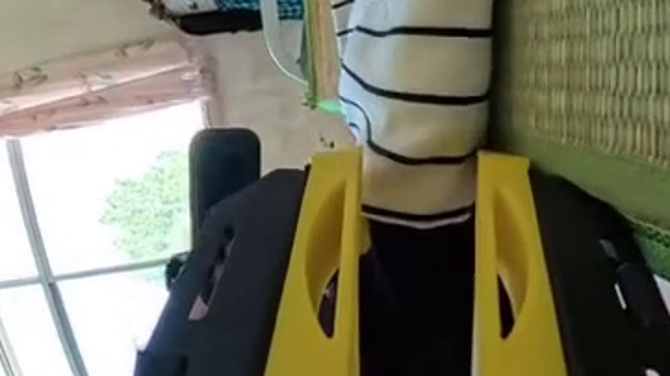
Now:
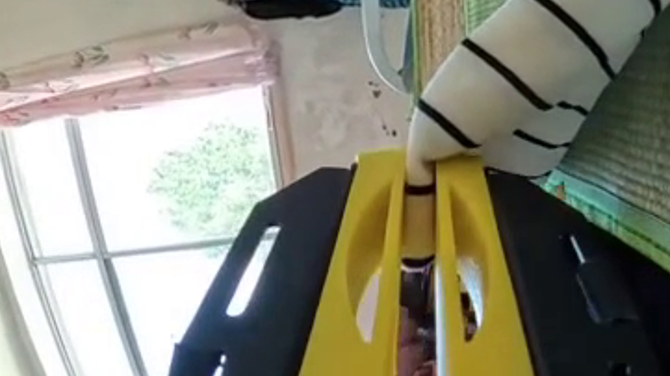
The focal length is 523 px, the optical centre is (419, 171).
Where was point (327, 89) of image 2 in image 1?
[263, 103]
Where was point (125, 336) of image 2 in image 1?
[73, 361]
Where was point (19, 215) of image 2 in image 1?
out of view
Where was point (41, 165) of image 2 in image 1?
out of view
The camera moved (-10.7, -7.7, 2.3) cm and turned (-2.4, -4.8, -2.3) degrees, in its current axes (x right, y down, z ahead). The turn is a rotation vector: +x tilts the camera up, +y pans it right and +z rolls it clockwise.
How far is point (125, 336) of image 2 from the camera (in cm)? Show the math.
In image 1: (73, 361)
Lens distortion: too large to triangulate
Depth by eye: about 328.6 cm
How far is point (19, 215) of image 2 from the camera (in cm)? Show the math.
In image 1: out of view, so can't triangulate
Depth by eye: about 288.9 cm
